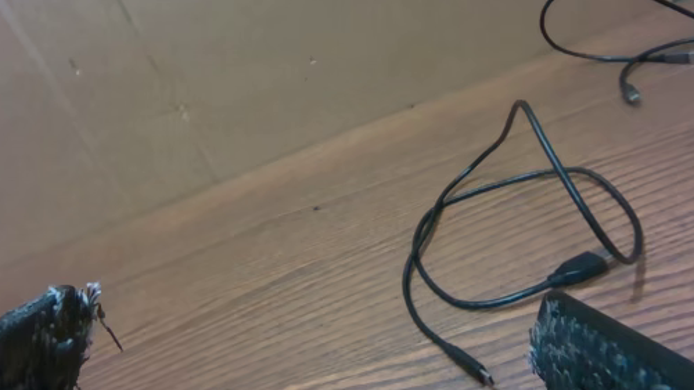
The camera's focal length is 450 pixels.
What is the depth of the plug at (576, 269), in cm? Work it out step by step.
Physical size ≈ 3.6 cm
Endpoints: (549, 280), (603, 259)
Size in the image = √((603 − 549)² + (280 − 259)²) = 58 px
Distance from the camera = focal length × physical size ÷ size in the image = 450 × 3.6 ÷ 58 = 27.9 cm
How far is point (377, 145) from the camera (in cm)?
55.9
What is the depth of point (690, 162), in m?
0.34
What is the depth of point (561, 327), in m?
0.08
